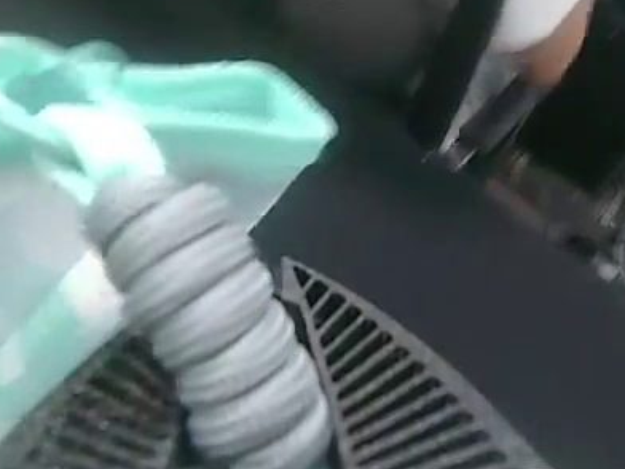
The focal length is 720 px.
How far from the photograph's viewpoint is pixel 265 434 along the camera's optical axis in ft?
0.300

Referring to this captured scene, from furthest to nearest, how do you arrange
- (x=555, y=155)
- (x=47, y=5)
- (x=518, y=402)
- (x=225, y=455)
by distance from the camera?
(x=555, y=155) → (x=47, y=5) → (x=518, y=402) → (x=225, y=455)

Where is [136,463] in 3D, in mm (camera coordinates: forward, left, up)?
(89, 21, -27)

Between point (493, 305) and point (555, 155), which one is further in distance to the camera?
point (555, 155)

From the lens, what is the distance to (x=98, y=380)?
10.2 centimetres

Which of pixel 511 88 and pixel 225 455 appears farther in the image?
pixel 511 88

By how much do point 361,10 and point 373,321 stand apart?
512 millimetres

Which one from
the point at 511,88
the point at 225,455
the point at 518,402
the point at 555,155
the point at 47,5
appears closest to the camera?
the point at 225,455

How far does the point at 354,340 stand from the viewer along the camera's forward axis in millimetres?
111

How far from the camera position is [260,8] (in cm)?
63.6

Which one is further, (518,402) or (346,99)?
(346,99)

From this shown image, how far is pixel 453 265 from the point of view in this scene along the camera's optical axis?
0.427 meters

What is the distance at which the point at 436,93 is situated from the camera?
64.4cm

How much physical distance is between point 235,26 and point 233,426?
0.474m

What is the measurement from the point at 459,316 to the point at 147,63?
0.849ft

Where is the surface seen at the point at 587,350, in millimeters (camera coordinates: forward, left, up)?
(413, -155, -65)

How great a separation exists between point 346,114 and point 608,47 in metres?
1.232

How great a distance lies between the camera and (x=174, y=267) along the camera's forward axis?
9.0 cm

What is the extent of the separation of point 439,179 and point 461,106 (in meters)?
0.204

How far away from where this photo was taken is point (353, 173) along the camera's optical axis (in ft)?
1.498

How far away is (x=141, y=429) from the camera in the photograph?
0.312 ft

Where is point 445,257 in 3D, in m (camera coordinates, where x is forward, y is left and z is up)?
(0.431, -0.079, -0.014)
